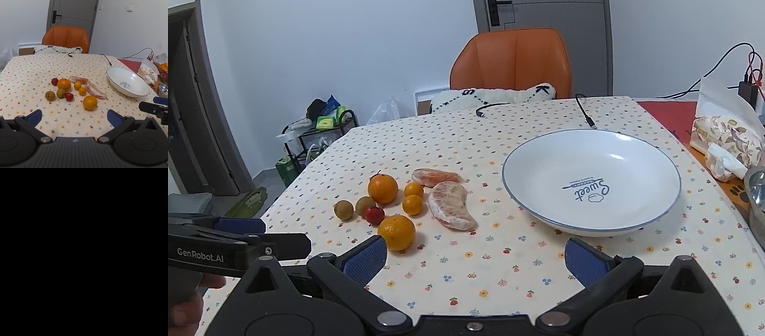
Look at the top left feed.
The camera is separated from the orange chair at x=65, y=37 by 948 mm.
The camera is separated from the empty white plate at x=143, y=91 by 371 mm.
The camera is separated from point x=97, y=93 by 301 mm.
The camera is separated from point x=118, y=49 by 1290 mm.
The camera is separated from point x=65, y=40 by 958 mm.
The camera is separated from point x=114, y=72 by 446 mm.
